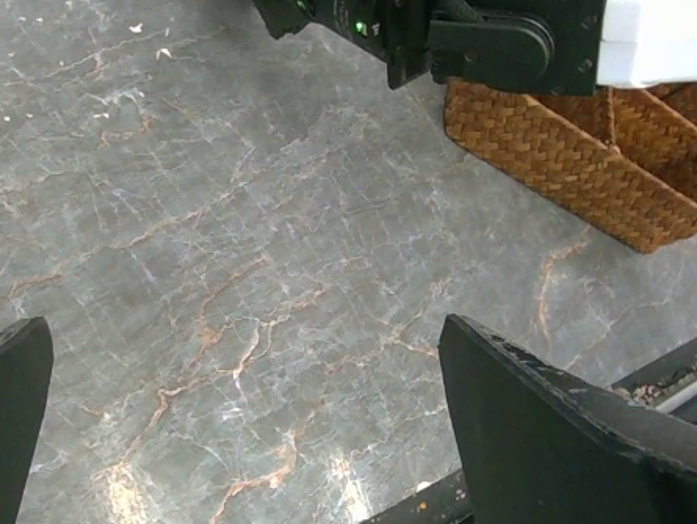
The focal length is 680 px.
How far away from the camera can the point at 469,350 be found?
0.443ft

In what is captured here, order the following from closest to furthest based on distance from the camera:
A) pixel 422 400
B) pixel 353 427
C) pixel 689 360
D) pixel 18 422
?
pixel 18 422 → pixel 353 427 → pixel 422 400 → pixel 689 360

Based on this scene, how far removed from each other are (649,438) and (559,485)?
1.6 cm

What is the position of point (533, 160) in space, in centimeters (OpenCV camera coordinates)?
(15.1, -8.5, 59.0)

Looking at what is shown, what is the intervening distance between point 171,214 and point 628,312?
0.432 metres

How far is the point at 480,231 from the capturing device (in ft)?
1.863

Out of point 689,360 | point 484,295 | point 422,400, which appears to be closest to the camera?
point 422,400

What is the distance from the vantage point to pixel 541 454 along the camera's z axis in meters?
0.104

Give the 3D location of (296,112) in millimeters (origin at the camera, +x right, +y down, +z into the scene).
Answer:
(-39, -110, 498)

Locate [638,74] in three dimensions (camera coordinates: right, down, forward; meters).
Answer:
(0.128, -0.084, 0.323)

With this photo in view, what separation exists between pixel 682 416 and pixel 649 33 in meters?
0.424

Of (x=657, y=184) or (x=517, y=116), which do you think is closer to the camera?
(x=517, y=116)

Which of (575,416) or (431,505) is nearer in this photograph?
(575,416)

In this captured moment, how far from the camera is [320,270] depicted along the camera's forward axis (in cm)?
46.2

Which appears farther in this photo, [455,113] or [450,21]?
[455,113]

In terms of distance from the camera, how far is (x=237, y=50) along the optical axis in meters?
0.485

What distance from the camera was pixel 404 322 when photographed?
490 mm

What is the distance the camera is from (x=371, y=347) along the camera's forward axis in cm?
46.4

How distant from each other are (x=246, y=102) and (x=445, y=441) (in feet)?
0.888

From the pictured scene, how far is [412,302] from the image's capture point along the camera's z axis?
1.640 ft

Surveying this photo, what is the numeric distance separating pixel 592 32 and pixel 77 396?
0.302 meters

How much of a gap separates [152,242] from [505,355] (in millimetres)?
312

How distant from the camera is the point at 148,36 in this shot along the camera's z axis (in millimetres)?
444
